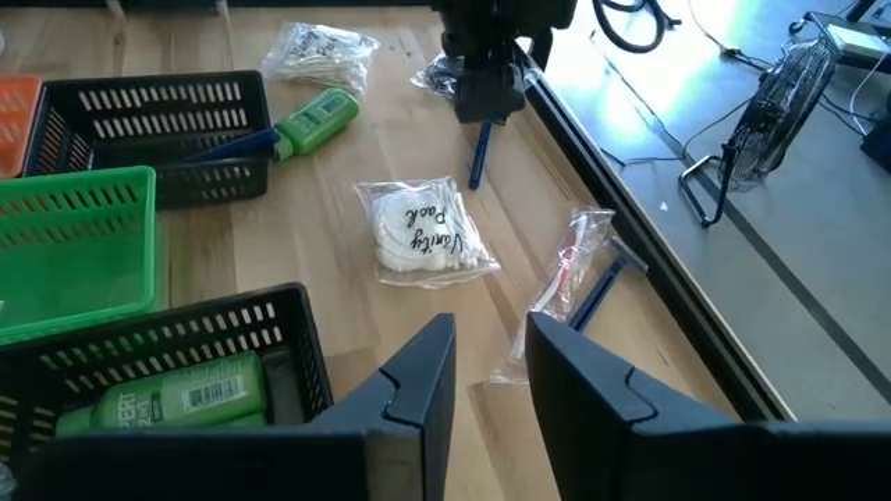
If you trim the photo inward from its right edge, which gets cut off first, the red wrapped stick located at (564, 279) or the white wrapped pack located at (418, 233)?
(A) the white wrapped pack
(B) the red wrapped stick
B

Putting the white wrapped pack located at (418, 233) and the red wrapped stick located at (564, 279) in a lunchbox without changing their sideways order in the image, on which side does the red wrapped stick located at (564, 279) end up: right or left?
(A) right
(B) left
A

